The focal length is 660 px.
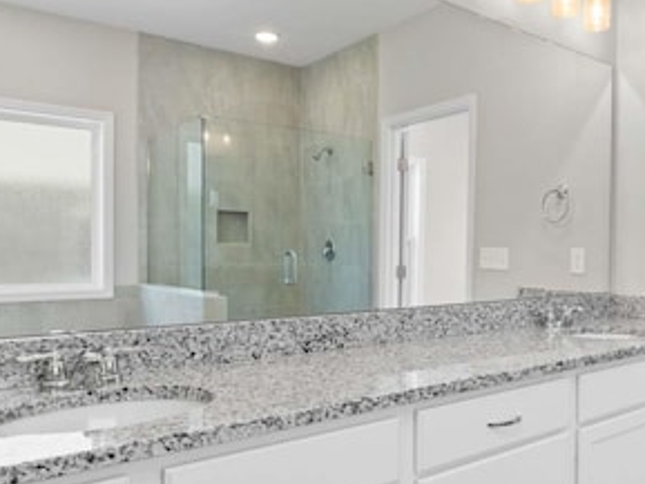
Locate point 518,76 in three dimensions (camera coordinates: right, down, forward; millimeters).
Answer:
(772, -644, 2477)

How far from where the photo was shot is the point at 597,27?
2.60 meters

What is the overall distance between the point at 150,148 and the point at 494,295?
1.32m

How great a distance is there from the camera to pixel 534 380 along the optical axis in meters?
1.58

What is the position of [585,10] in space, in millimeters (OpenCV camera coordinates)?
(1104, -970, 2615)

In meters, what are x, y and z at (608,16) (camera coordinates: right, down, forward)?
(1.21, -0.95, 2.63)

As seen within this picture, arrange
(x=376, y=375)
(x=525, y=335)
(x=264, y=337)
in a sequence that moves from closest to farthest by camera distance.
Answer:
(x=376, y=375)
(x=264, y=337)
(x=525, y=335)

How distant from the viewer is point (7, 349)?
1.51m

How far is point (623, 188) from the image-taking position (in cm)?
268

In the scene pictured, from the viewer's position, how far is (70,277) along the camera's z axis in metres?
1.60

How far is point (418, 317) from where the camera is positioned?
2153 mm

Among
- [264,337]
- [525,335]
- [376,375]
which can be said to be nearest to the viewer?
[376,375]

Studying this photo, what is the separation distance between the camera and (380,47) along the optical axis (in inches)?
83.0

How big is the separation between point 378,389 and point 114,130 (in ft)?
2.91

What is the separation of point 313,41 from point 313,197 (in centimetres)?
46

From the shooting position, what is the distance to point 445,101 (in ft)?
7.50

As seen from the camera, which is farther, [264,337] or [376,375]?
[264,337]

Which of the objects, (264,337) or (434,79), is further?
(434,79)

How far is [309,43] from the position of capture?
1.98 meters

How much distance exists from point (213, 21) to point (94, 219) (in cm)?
61

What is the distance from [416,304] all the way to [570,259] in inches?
32.4

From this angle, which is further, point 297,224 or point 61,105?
point 297,224

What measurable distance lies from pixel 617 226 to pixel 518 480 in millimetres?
1553
